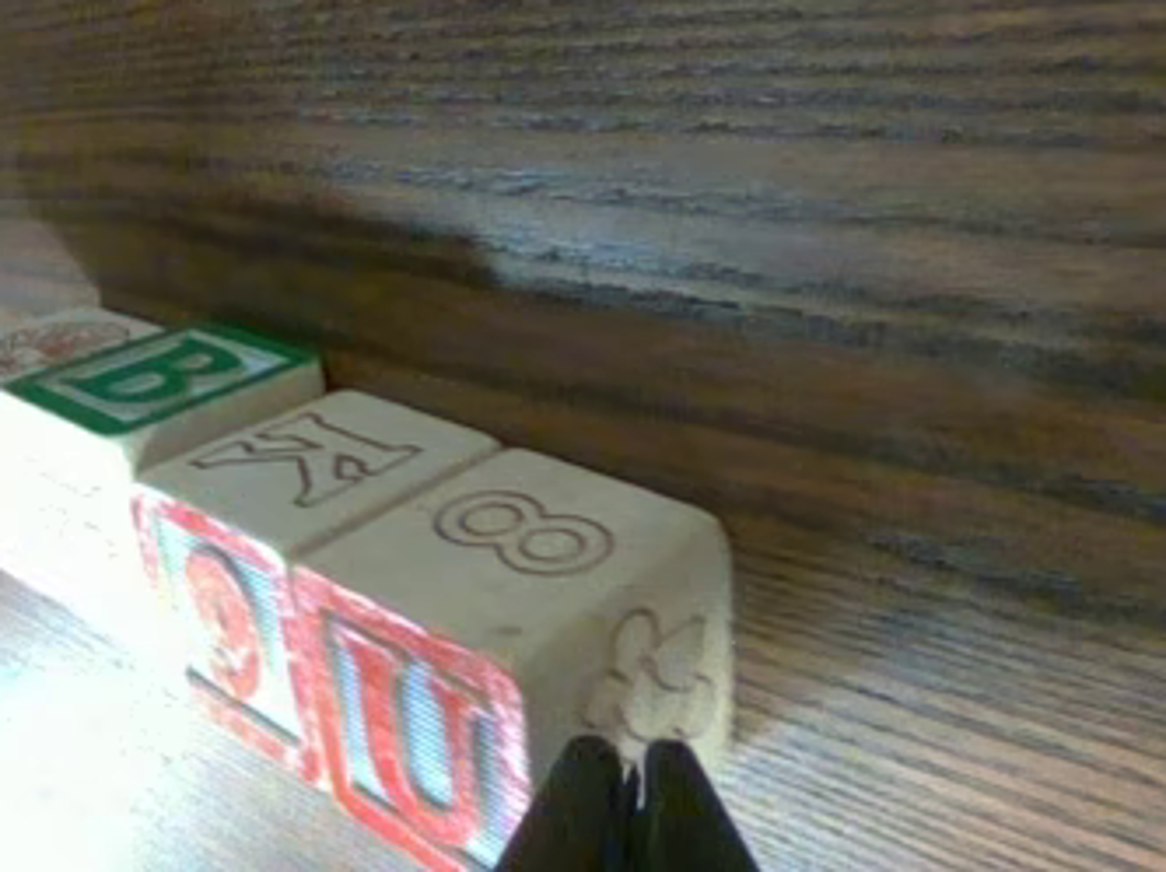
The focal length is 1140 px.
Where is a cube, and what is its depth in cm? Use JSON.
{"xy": [257, 499], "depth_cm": 11.9}
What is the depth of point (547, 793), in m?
0.08
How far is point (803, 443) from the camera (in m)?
0.10
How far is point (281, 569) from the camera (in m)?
0.11
